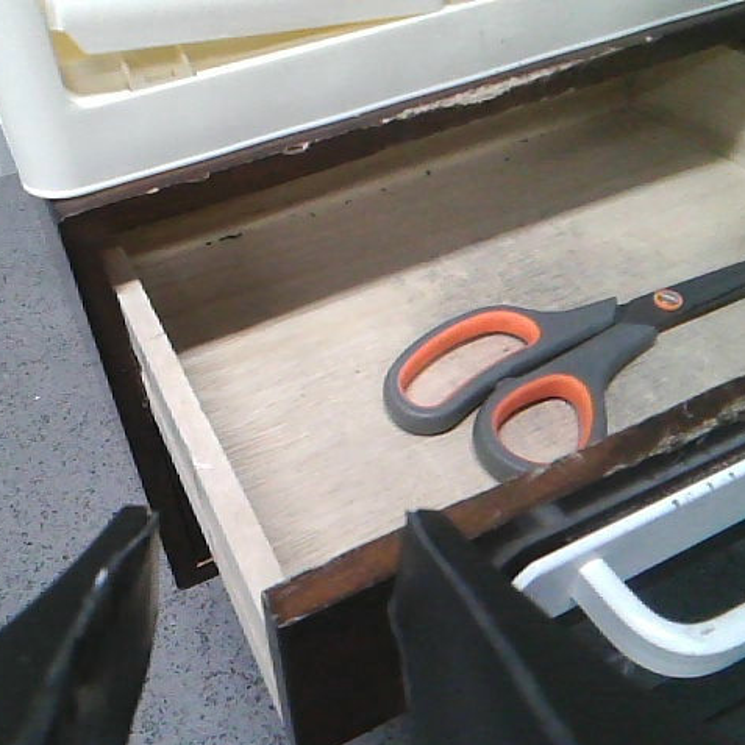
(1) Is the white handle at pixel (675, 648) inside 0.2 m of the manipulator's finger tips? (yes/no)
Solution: Yes.
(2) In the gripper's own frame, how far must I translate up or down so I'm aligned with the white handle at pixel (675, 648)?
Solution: Down 0.052 m.
